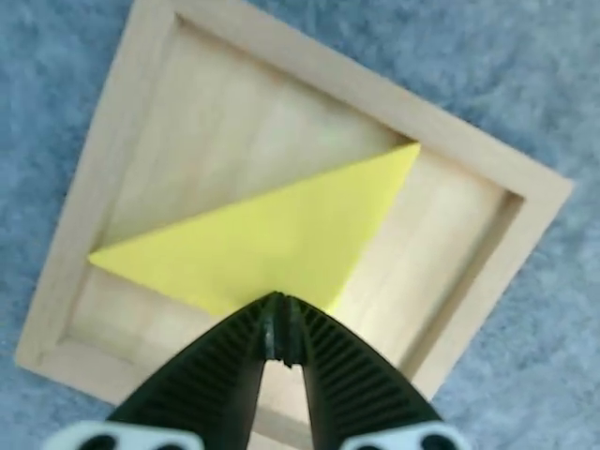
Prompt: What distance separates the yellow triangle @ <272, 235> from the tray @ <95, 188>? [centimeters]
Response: ~4.8 cm

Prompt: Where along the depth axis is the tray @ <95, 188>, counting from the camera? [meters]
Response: It's 0.113 m away.

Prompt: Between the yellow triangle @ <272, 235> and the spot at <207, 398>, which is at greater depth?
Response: The yellow triangle @ <272, 235>.

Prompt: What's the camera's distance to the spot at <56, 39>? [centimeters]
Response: That's 11.4 cm.

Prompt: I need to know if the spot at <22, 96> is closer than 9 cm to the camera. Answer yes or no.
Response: no

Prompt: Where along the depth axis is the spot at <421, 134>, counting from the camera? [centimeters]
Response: Estimated at 11.3 cm.

